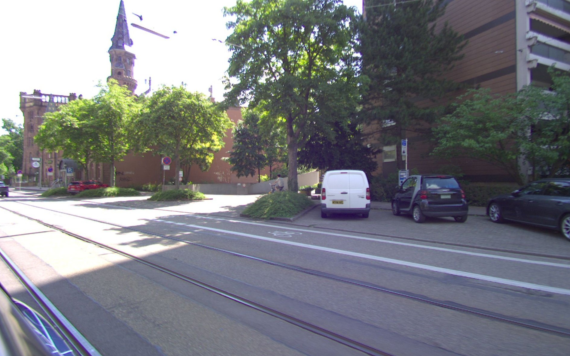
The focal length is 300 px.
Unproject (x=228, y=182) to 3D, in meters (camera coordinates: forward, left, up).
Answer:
(46.02, 8.65, -0.61)

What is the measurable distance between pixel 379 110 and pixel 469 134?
13.8ft

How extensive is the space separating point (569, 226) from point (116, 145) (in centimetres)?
3669

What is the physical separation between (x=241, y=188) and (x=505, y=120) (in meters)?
38.0

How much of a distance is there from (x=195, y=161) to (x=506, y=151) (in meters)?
32.3

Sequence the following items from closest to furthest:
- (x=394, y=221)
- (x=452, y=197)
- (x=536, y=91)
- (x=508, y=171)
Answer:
(x=452, y=197)
(x=394, y=221)
(x=536, y=91)
(x=508, y=171)

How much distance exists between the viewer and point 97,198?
26.8 meters

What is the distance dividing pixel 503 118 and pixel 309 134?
810cm

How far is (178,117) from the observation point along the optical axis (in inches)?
787

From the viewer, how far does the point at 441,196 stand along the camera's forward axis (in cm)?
945

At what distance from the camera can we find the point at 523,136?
12.6 meters

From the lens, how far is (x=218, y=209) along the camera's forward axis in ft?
49.2

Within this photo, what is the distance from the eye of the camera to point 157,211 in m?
15.1

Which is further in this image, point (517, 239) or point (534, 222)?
point (534, 222)

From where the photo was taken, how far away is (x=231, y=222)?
10480 mm

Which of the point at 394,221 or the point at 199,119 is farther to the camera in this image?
the point at 199,119

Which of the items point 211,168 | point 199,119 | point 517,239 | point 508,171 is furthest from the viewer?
point 211,168

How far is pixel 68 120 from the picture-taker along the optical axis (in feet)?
88.5

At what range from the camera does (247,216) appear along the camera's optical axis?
11636 millimetres

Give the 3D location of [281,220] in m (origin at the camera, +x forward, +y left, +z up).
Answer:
(10.56, 0.15, -1.45)

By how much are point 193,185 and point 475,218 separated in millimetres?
32478

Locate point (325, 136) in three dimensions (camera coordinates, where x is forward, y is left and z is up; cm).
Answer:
(1873, -250, 250)

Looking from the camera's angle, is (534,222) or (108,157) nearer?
(534,222)
